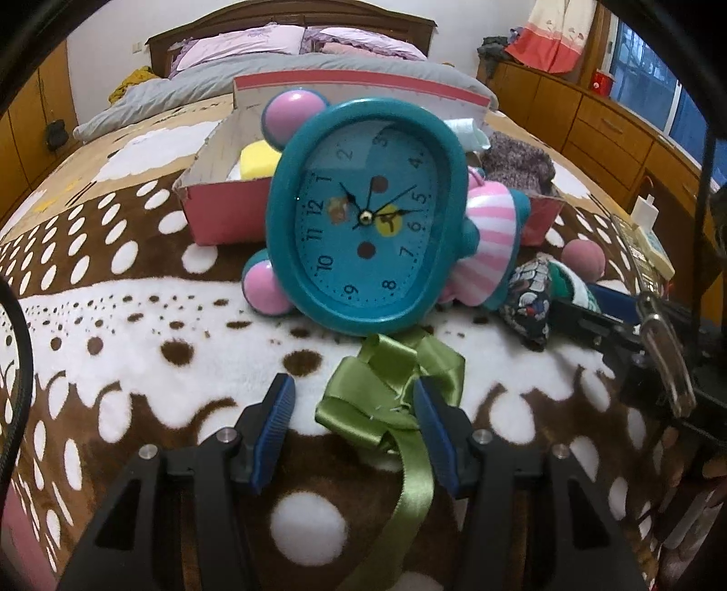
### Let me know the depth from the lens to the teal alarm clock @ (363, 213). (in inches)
4.5

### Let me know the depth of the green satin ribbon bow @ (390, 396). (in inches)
4.4

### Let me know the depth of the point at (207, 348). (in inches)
4.8

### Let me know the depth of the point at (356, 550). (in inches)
2.8

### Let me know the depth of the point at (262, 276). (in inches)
4.9

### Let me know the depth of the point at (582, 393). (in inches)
4.4

